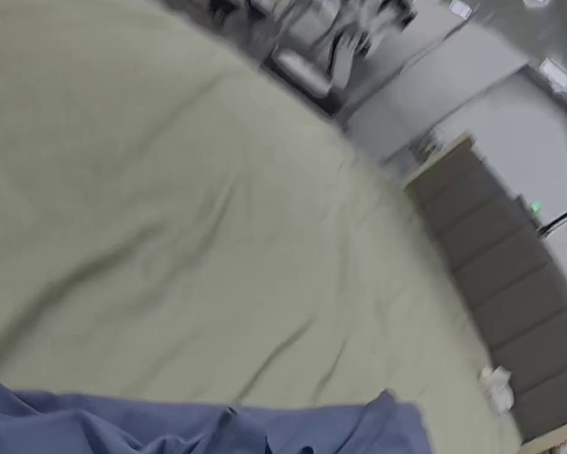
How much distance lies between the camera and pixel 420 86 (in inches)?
120.03

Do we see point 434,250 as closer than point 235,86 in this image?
No

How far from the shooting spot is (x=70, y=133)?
12.23 inches

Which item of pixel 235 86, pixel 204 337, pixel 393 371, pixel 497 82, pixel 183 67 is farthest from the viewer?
pixel 497 82

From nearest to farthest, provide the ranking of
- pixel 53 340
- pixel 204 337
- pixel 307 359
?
1. pixel 53 340
2. pixel 204 337
3. pixel 307 359

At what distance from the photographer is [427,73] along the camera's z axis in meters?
3.052

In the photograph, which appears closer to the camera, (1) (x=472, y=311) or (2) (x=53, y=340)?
(2) (x=53, y=340)

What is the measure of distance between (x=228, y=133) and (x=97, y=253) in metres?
0.351

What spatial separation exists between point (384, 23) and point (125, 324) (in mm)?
2698

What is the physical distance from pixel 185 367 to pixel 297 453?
0.360 ft

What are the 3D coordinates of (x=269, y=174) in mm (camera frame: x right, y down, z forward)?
(-23, -86, 561)

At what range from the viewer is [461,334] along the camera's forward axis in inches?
31.90

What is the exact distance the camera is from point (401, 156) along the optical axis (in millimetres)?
3300

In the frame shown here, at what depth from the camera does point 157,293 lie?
0.877 feet

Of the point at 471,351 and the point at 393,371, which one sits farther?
the point at 471,351

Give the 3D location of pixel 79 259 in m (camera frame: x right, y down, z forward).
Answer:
(-0.155, 0.016, 0.236)

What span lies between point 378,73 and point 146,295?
155.57 inches

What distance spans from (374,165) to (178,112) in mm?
942

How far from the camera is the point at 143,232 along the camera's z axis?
0.980ft

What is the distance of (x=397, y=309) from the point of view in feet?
1.931

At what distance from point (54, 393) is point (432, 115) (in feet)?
10.446

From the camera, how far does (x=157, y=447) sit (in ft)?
0.524

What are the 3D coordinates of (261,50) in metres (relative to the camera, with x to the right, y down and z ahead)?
(-0.299, -2.035, 3.693)
